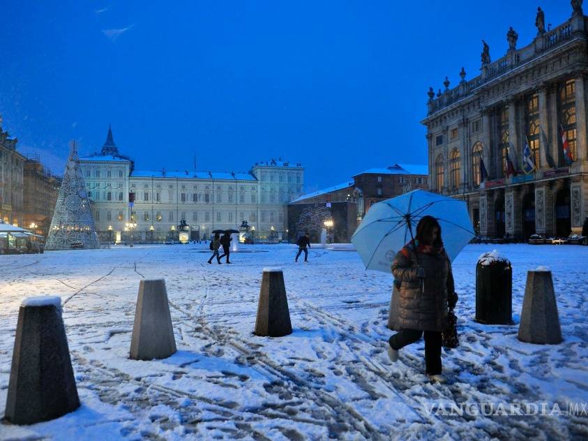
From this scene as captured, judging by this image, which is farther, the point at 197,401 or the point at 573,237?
the point at 573,237

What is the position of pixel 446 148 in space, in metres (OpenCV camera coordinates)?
(20.91, -9.92, 56.10)

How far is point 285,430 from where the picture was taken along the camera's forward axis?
125 inches

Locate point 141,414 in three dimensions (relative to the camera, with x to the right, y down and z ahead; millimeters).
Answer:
(-1290, 1643, 3445)

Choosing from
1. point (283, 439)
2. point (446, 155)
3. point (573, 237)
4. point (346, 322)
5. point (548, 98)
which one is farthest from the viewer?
point (446, 155)

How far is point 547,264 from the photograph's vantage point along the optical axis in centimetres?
1549

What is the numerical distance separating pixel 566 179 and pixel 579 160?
2.42m

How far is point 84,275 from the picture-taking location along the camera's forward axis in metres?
14.8

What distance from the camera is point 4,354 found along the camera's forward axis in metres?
5.11

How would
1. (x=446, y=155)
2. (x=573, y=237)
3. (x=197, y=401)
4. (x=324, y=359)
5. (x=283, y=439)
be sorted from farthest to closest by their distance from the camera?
(x=446, y=155), (x=573, y=237), (x=324, y=359), (x=197, y=401), (x=283, y=439)

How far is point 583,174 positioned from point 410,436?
38941 millimetres

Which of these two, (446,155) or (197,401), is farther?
(446,155)

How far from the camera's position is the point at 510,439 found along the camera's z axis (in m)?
3.01

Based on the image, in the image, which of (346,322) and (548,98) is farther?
(548,98)

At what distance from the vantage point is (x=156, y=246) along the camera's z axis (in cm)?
5748

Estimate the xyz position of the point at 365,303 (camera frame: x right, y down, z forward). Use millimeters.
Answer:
(1510, 1754, 8642)

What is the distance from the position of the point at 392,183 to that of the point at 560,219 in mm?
32880

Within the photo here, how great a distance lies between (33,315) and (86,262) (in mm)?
20389

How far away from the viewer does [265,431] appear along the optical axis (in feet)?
10.3

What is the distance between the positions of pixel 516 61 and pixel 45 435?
51.3m

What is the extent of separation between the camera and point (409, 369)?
14.7 feet

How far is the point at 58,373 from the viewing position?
333cm

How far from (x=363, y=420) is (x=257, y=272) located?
480 inches
